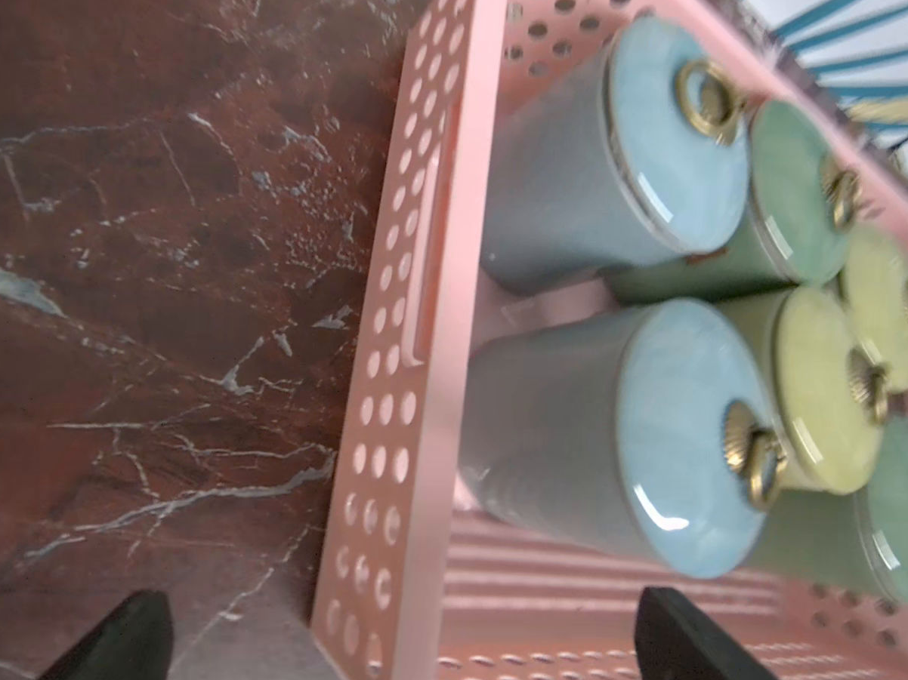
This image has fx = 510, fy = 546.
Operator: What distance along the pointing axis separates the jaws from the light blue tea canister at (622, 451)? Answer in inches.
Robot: 1.9
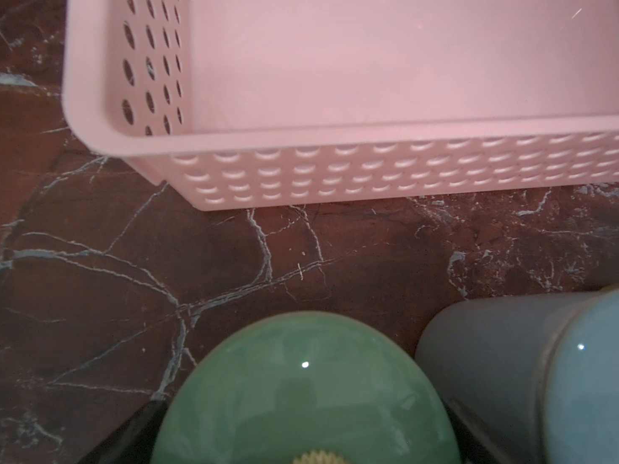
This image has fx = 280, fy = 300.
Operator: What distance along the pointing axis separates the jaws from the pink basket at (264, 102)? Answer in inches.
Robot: 5.4
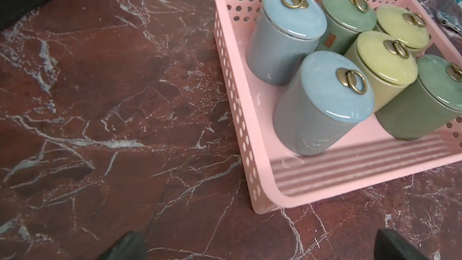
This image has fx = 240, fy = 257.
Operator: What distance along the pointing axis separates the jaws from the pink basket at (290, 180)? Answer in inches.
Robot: 5.4
